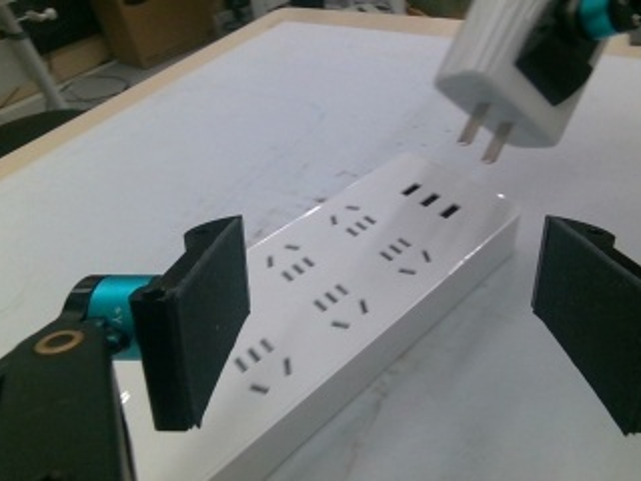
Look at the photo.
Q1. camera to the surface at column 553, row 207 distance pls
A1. Maybe 26.3 cm.

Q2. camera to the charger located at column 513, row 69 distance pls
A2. Maybe 13.6 cm.

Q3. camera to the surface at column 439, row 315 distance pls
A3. Maybe 21.2 cm.

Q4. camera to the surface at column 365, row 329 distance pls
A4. Maybe 18.4 cm.

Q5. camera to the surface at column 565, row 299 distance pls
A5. Maybe 9.3 cm.

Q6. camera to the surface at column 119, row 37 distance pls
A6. Maybe 231.4 cm.

